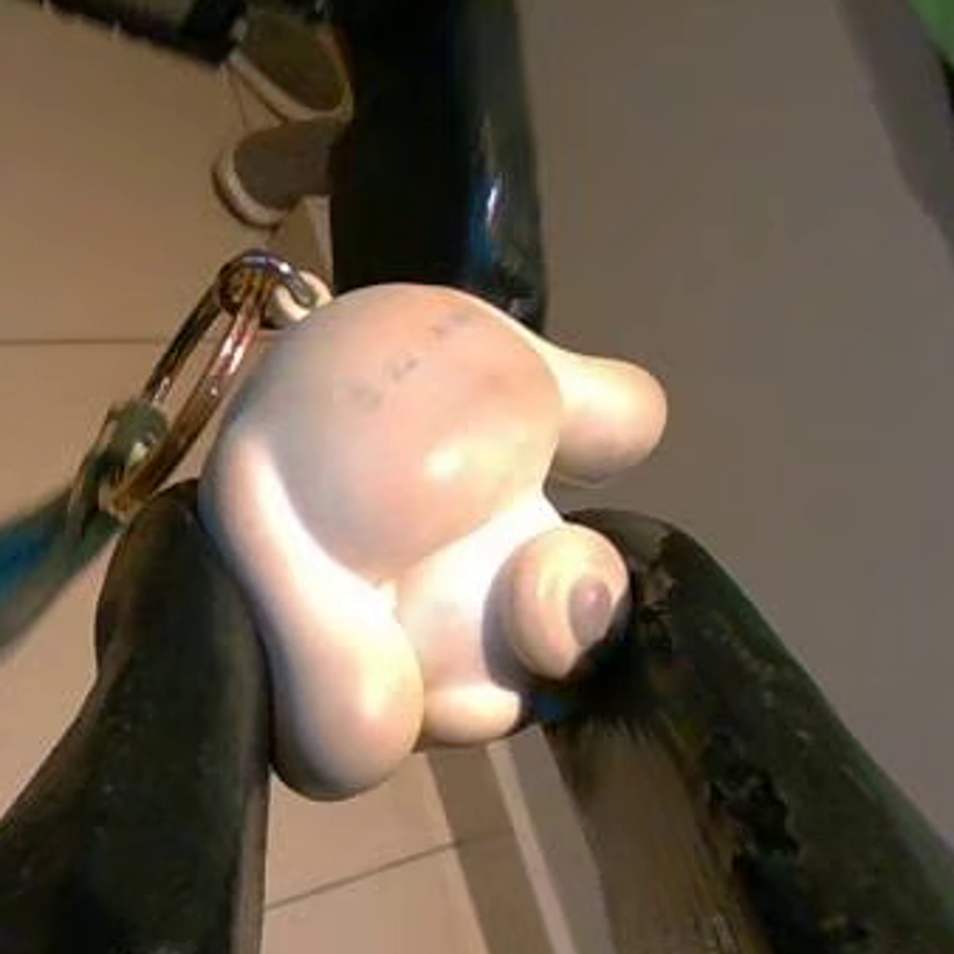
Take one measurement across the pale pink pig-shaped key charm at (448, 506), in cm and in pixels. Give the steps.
Physical size ≈ 3.6 cm
Edge pixels: (385, 286), (512, 728)
Apparent size = √((512 - 385)² + (728 - 286)²) = 460 px
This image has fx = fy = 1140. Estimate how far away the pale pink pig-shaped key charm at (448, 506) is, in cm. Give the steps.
Depth = focal length × physical size / apparent size = 1140 × 3.6 / 460 = 8.9 cm
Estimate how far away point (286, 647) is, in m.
0.081
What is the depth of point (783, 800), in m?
0.065
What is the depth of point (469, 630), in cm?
8.6
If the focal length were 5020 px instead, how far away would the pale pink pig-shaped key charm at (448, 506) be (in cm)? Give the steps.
Depth = focal length × physical size / apparent size = 5020 × 3.6 / 460 = 39.3 cm
